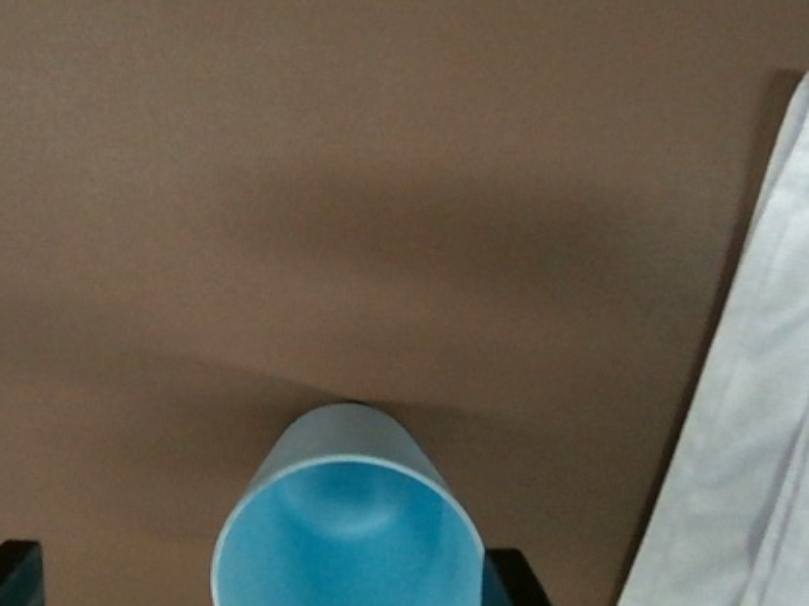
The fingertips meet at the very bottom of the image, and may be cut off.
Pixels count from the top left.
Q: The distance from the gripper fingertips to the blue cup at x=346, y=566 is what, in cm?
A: 11.7
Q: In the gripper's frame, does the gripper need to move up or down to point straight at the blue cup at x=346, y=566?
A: down
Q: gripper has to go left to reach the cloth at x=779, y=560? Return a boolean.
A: false
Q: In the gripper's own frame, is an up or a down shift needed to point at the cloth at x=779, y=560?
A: down
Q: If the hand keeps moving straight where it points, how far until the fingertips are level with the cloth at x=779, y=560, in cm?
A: 11.8
